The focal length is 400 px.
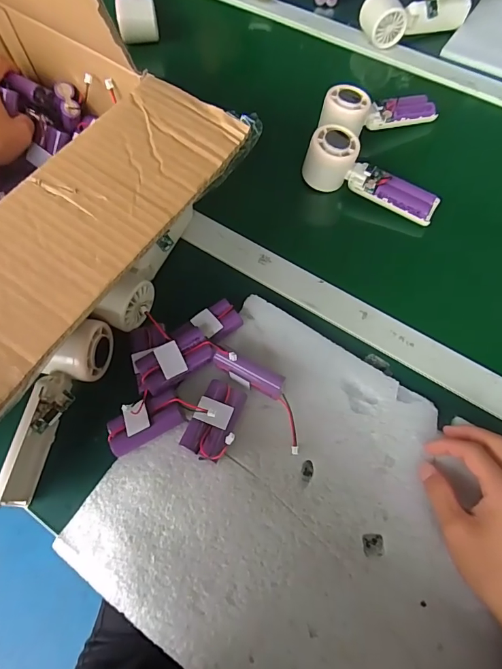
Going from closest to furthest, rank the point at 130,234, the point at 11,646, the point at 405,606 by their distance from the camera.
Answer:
the point at 130,234
the point at 405,606
the point at 11,646

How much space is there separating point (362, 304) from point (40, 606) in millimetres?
1015

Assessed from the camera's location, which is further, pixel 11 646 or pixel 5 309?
pixel 11 646

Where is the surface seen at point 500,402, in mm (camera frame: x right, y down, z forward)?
(238, 65, 385)

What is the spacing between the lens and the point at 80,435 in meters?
0.369

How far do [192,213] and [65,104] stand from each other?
0.161m

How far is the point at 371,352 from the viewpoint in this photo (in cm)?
40.3

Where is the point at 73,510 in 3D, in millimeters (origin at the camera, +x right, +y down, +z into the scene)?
(-149, 148, 339)

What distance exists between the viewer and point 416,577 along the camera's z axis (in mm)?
312

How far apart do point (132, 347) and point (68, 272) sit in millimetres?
144

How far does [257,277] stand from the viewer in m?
0.445

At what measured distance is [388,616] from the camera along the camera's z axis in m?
0.302

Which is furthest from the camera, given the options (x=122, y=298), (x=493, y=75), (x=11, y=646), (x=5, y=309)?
(x=11, y=646)

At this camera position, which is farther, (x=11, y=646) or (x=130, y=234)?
(x=11, y=646)

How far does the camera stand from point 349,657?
0.950ft

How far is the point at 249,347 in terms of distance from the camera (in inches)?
15.60

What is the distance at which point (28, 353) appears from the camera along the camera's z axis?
0.234 metres

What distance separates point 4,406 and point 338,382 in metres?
0.268

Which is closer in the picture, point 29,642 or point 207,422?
point 207,422

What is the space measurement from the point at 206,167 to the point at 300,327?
176 mm

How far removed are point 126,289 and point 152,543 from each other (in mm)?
216

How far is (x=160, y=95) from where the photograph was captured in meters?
0.315

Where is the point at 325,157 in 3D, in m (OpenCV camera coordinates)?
(0.085, -0.202, 0.460)
